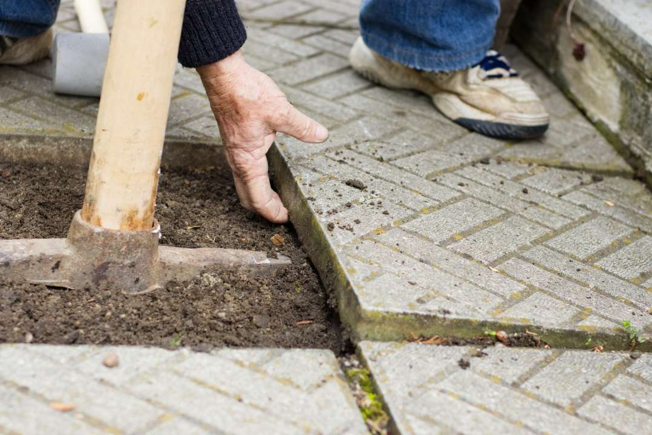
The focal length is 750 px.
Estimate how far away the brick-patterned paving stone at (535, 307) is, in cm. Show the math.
Endpoints: (509, 308), (576, 314)
Physical size ≈ 17.9 cm
Apparent size = √((576 - 509)² + (314 - 308)²) = 67 px
Depth = focal length × physical size / apparent size = 750 × 17.9 / 67 = 200.4 cm
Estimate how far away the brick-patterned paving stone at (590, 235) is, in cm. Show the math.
Endpoints: (547, 244), (632, 230)
Physical size ≈ 28.1 cm
Apparent size = √((632 - 547)² + (244 - 230)²) = 86 px
Depth = focal length × physical size / apparent size = 750 × 28.1 / 86 = 245.1 cm
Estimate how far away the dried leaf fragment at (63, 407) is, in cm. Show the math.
Endpoints: (49, 405), (74, 408)
Physical size ≈ 5.2 cm
Apparent size = √((74 - 49)² + (408 - 405)²) = 25 px
Depth = focal length × physical size / apparent size = 750 × 5.2 / 25 = 156.0 cm
